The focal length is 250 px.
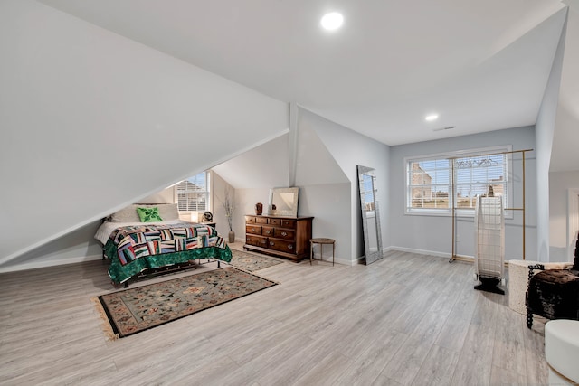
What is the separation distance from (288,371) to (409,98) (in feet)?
11.1

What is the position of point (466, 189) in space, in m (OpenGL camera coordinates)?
(3.65, 0.07, -5.16)

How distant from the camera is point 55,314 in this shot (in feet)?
9.01

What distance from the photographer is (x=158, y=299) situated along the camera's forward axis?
3137mm

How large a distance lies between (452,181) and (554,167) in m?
2.12

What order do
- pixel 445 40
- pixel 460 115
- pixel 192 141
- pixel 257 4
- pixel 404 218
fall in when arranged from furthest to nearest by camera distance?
pixel 404 218
pixel 460 115
pixel 192 141
pixel 445 40
pixel 257 4

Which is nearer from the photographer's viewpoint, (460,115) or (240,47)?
(240,47)

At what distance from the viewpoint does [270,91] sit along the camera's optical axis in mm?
3297

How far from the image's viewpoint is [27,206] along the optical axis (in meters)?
2.63

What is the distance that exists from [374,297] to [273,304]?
133 cm

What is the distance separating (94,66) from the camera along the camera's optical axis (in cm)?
209

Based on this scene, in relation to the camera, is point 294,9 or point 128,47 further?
point 128,47

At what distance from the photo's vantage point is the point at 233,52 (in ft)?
7.79

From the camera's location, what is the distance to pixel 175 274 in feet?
13.7

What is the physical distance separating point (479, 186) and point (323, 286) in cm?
387

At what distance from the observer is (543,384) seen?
1.76m

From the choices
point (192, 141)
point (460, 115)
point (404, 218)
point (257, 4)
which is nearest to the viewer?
point (257, 4)

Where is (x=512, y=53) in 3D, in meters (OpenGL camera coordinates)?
(2.06, 1.29, -2.31)

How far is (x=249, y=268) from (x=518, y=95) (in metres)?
4.65

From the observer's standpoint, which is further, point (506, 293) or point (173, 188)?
point (173, 188)

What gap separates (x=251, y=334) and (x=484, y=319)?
249 cm

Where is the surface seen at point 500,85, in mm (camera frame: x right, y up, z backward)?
(2478, 1263, -2936)

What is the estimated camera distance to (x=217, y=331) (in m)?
2.44
